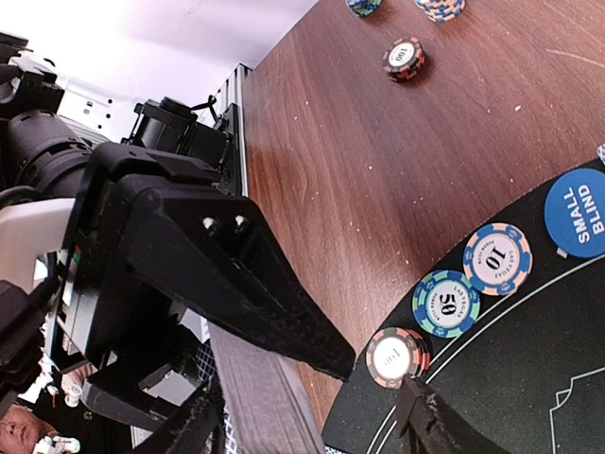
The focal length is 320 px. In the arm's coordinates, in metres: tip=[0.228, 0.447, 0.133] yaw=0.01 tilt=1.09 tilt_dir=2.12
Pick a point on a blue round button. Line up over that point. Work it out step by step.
Blue round button: pixel (574, 208)
Spot straight below the gripper: (448, 373)
Offset right in the picture ≈ 0.094 m
Offset up in the picture ≈ 0.072 m
Picture right, in the arm's axes = (cos(yaw), sin(yaw)) = (cos(0.01), sin(0.01)) = (1.000, 0.010)
Picture up, in the arm's axes = (-sin(yaw), cos(yaw)) = (-0.010, 1.000)
Move = offset right * picture right + offset up * picture up = 0.094 * (1.000, 0.010) + 0.072 * (-0.010, 1.000) = (0.093, 0.073) m
New position = tip + move = (0.228, 0.447) + (0.093, 0.073) = (0.321, 0.520) m
Length of the move = sqrt(0.093^2 + 0.073^2) = 0.118 m
Already lined up (within 0.02 m)? 0.118 >= 0.02, so no
